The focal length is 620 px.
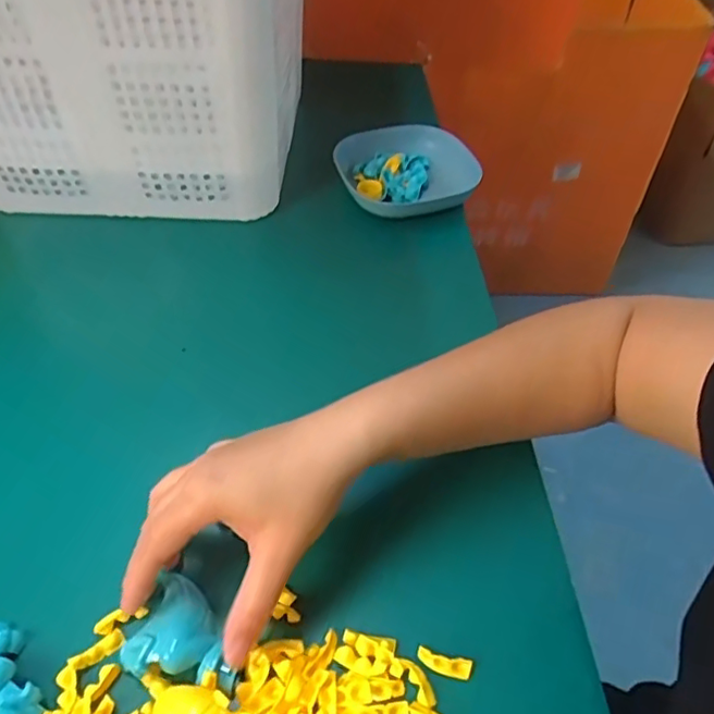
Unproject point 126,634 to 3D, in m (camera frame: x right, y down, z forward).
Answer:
(-0.133, 0.160, 0.359)

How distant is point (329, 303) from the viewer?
2.296 ft

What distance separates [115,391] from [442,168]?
1.552 ft

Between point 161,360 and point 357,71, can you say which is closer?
point 161,360

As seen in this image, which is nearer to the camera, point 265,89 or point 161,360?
point 265,89

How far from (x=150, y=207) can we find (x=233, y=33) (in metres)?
0.19

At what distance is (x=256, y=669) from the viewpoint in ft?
1.10

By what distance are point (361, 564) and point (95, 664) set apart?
0.519 ft

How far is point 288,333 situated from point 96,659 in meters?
0.45

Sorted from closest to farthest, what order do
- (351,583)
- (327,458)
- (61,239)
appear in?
1. (327,458)
2. (351,583)
3. (61,239)

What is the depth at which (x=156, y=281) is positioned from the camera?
0.69 m

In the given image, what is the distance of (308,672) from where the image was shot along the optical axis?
1.131ft

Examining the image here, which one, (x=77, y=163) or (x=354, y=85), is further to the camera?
(x=354, y=85)

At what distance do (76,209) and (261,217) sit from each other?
0.605 ft

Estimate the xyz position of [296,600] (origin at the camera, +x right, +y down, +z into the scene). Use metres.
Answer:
(-0.036, 0.145, 0.371)

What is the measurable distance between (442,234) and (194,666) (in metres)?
0.44

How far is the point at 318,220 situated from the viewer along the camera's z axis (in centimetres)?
65.1

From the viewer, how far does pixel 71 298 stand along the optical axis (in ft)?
2.29

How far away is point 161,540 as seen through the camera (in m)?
0.33

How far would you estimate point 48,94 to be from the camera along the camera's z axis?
53.2cm

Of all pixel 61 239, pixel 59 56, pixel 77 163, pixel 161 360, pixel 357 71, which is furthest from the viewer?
pixel 357 71

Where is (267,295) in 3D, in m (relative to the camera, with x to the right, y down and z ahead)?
(-0.102, -0.070, 0.704)

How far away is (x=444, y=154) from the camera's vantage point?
2.247ft
